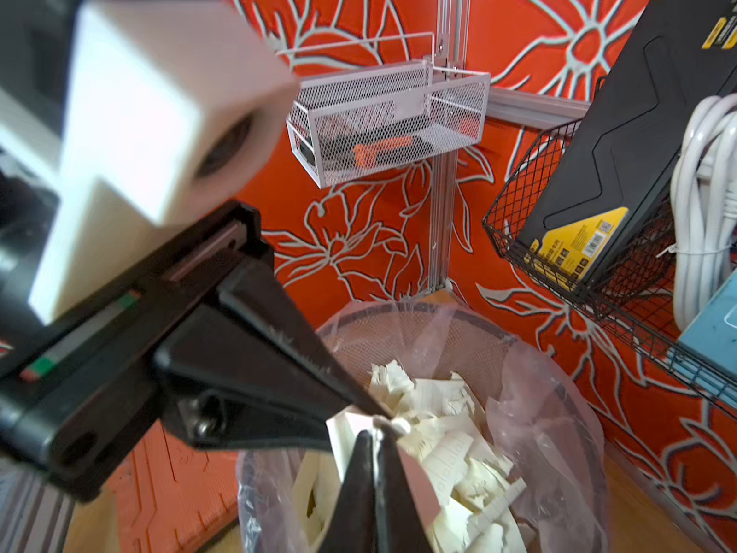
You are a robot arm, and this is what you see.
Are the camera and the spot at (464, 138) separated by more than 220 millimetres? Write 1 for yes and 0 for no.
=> 1
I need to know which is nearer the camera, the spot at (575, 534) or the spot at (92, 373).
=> the spot at (92, 373)
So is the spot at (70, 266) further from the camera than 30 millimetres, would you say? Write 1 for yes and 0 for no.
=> 1
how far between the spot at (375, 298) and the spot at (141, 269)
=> 643 millimetres
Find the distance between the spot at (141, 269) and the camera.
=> 103 millimetres
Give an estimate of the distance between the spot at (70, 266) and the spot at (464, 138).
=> 444 millimetres
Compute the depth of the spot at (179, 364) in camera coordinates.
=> 89 millimetres
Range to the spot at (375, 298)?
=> 738 millimetres
